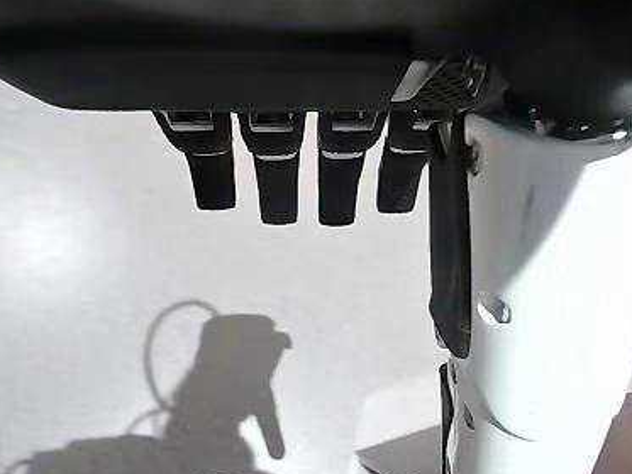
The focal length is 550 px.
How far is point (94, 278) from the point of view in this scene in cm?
66.9

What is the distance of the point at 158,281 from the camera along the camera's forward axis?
26.65 inches

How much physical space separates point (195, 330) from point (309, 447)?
191 mm

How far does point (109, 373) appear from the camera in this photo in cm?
62.6

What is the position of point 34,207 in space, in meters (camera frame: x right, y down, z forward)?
(-0.354, -0.036, 0.694)

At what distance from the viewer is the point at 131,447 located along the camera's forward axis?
599 millimetres

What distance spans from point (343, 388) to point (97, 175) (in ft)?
1.370

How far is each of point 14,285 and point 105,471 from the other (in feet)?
0.804

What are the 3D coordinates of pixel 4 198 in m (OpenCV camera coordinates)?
(-0.391, -0.047, 0.692)

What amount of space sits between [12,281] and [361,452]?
18.05 inches

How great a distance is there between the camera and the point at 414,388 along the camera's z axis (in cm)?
66.7

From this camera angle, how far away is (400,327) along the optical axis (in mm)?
695

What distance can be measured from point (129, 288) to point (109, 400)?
0.133 metres

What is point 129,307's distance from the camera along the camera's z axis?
0.660m

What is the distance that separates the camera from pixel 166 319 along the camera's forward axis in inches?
25.98

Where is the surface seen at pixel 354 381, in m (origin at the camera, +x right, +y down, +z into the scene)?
(0.047, 0.176, 0.660)

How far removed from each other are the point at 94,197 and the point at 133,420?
0.287 meters

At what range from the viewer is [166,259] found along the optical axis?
2.263ft
